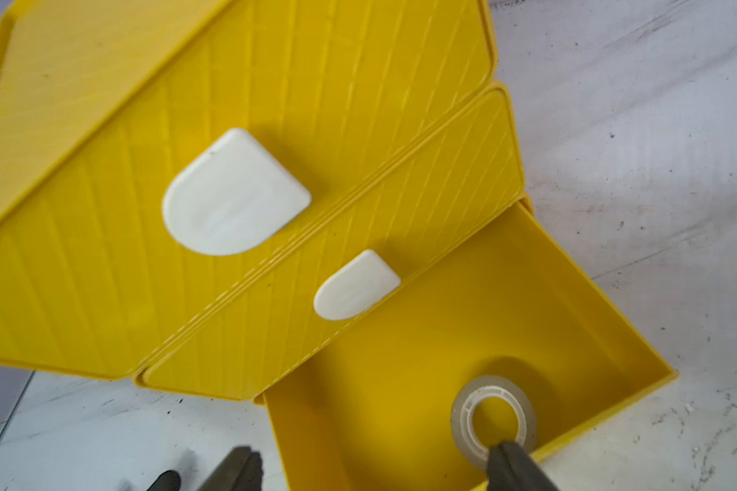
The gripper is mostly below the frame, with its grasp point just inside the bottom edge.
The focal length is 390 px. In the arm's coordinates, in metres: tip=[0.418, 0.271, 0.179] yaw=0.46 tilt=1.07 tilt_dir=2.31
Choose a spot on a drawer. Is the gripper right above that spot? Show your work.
Drawer: pixel (505, 312)
Spot straight below the gripper: (497, 481)
Gap right in the picture ≈ 0.020 m
Gap up in the picture ≈ 0.087 m
Picture right, in the arm's axes = (cos(yaw), sin(yaw)) = (cos(0.46), sin(0.46)) = (0.896, 0.444)
Picture up, in the arm's axes = (-sin(yaw), cos(yaw)) = (-0.444, 0.896)
Move = gap right · picture right + gap up · picture up = 0.020 · (0.896, 0.444) + 0.087 · (-0.444, 0.896) = (-0.021, 0.087) m
New position = tip + move = (0.418, 0.271) + (-0.021, 0.087) = (0.397, 0.358) m
Length of the move = √((-0.021)² + 0.087²) = 0.089 m
Lined up (within 0.02 m)? 0.089 ≥ 0.02, so no
